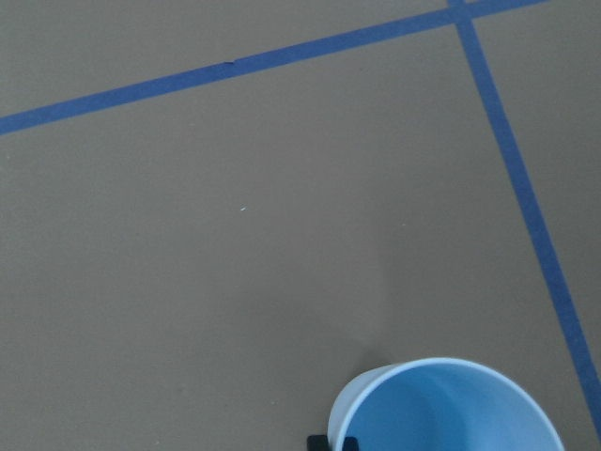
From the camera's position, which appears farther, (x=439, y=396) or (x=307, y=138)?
(x=307, y=138)

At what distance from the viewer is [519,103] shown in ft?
0.80

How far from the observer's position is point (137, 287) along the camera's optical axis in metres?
0.23

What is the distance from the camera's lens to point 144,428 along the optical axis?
0.712 ft

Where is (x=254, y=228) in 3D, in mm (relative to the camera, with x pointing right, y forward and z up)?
(-25, 233, -1)

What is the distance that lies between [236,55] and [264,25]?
24mm

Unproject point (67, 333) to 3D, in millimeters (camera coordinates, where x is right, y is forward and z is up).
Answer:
(-120, 224, -54)

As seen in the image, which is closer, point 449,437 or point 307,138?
point 449,437

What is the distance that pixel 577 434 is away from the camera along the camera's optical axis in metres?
0.22

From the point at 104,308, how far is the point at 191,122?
109 millimetres

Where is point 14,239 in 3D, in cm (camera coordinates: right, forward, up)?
(-15.2, 23.1, -0.6)

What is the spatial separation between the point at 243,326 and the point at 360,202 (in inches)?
3.53

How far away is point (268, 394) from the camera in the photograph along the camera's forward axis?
0.722 feet

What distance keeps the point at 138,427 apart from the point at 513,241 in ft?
0.71

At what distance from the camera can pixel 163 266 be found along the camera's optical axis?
0.753 feet

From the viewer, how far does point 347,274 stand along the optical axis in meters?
0.23

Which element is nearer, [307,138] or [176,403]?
[176,403]

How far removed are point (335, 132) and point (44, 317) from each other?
0.598 feet

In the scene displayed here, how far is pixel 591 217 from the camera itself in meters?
0.23

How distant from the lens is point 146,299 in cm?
22.7

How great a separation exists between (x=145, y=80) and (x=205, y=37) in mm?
42
